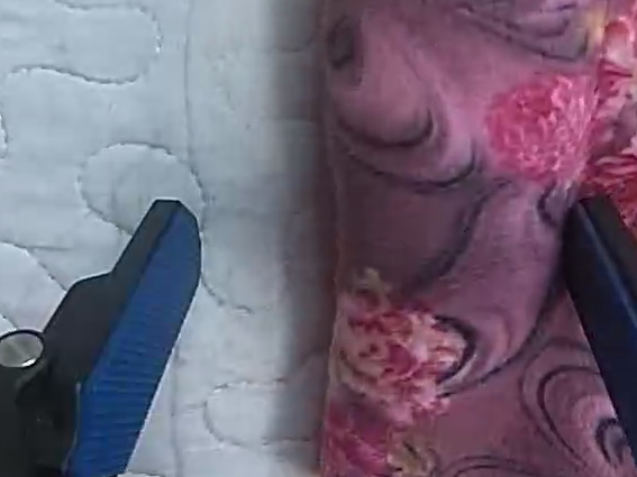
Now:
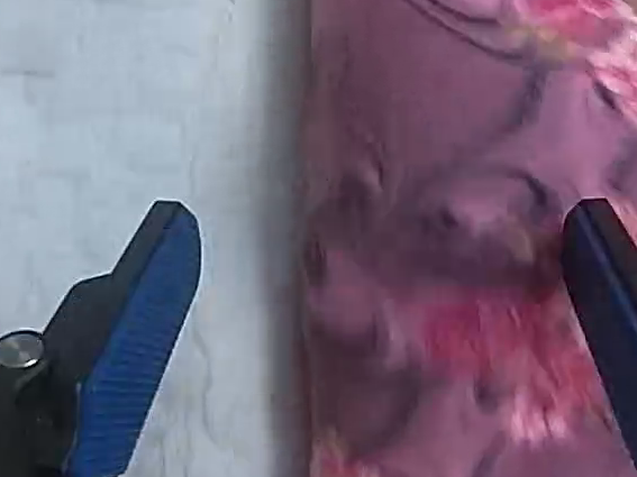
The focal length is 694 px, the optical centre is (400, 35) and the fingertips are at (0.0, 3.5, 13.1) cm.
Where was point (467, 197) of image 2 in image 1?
out of view
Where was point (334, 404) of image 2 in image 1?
[372, 230]
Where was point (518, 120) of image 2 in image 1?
out of view
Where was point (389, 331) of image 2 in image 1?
[445, 117]
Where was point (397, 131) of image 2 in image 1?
out of view
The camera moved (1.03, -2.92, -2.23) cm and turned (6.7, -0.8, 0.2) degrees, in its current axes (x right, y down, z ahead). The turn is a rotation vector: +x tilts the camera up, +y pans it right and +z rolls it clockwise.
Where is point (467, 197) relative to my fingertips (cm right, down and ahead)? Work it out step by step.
Match in image 1: out of view, so can't triangulate
Estimated depth ≈ 12.5 cm
Right of the camera = (x - centre x) * depth / focal length = (467 - 400) * 12.5 / 694 = 1.2 cm
Down from the camera = (y - centre y) * depth / focal length = (197 - 35) * 12.5 / 694 = 2.9 cm
From the fingertips = (right, down, depth) - fingertips = (1.2, 2.9, 12.5) - (0.0, 3.5, 13.1) = (1.2, -0.6, -0.6) cm
Between the fingers? yes
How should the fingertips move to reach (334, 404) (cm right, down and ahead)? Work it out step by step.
Match in image 1: (372, 230)
Lens distortion: too large to triangulate
Estimated depth ≈ 12.3 cm
Right of the camera ≈ -1.3 cm
Down from the camera ≈ 7.3 cm
From the fingertips = (right, down, depth) - fingertips = (-1.3, 7.3, 12.3) - (0.0, 3.5, 13.1) = (-1.3, 3.8, -0.8) cm
Between the fingers? no
